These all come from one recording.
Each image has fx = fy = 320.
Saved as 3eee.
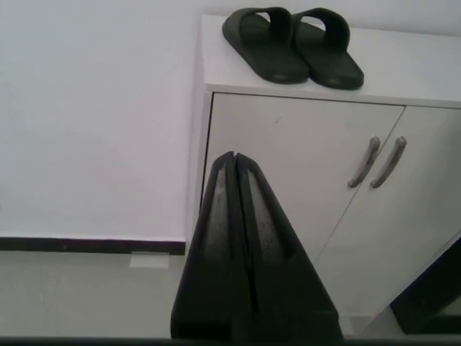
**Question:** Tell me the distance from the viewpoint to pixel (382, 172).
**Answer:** 41.5 centimeters

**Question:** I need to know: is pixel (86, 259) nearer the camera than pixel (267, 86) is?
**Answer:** no

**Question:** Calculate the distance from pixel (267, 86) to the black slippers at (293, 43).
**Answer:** 10.0 centimeters

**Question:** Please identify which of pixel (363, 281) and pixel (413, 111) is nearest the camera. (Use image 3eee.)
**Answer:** pixel (413, 111)

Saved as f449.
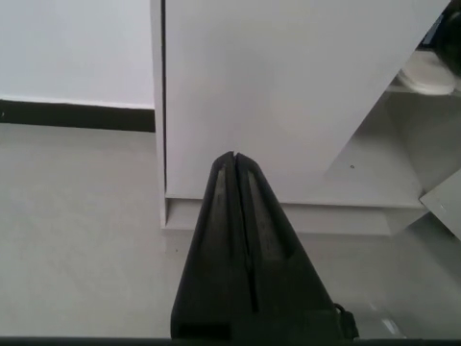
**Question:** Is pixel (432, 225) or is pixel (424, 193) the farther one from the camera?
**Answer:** pixel (432, 225)

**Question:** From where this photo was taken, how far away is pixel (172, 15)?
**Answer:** 23.4 centimeters

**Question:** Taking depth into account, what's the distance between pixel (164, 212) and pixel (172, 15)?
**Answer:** 30.8 centimeters

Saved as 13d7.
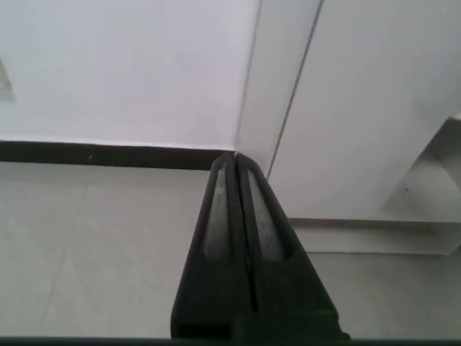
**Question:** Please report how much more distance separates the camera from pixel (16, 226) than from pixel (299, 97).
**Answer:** 18.7 centimeters

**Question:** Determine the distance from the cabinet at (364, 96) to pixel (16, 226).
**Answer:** 61.9 centimeters

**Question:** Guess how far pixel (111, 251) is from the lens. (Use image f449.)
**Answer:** 49.6 centimeters

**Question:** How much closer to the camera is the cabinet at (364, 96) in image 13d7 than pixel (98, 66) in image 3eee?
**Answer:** 13.9 centimeters

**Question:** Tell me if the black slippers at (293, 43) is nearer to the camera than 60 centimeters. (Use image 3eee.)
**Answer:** yes

